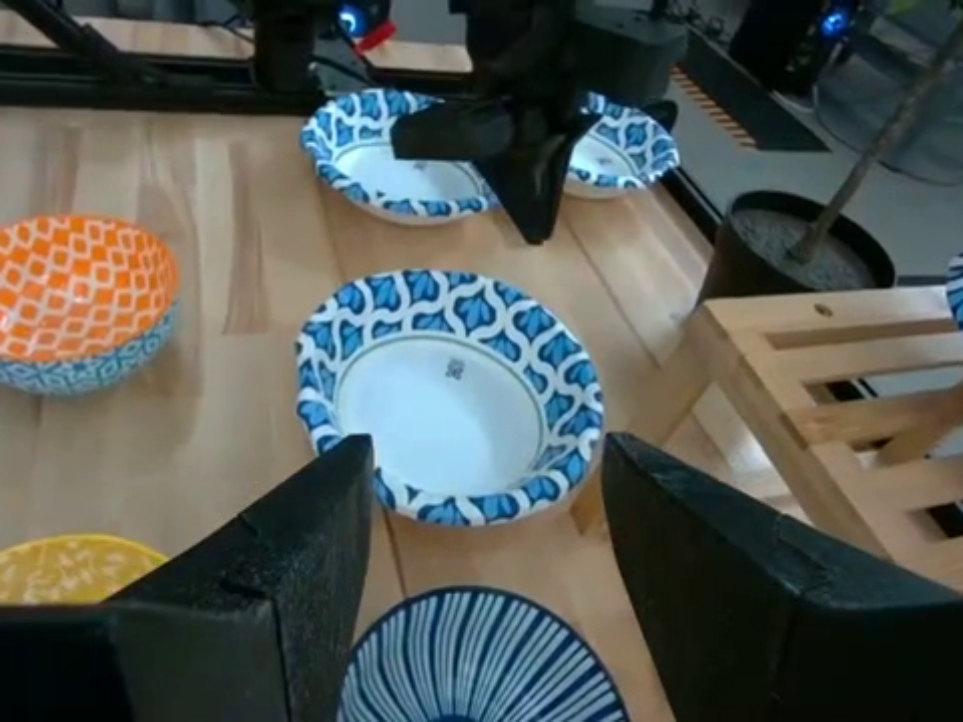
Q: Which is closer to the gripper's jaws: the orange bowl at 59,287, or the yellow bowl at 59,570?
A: the yellow bowl
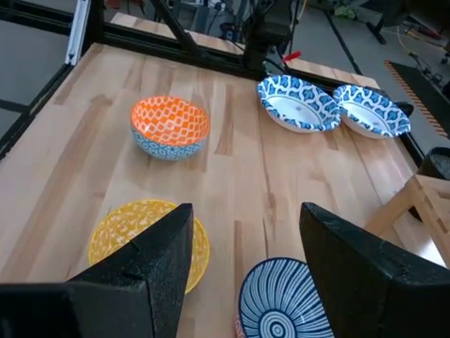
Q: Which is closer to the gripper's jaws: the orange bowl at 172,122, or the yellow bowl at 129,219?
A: the yellow bowl
